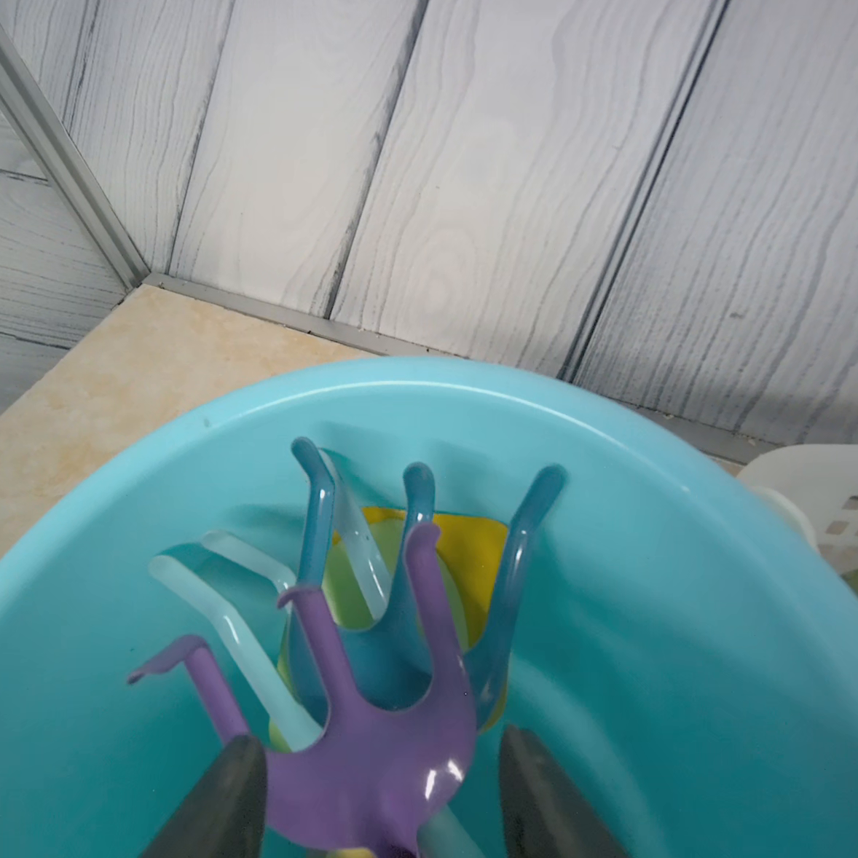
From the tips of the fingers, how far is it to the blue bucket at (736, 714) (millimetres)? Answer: Close to 81 millimeters.
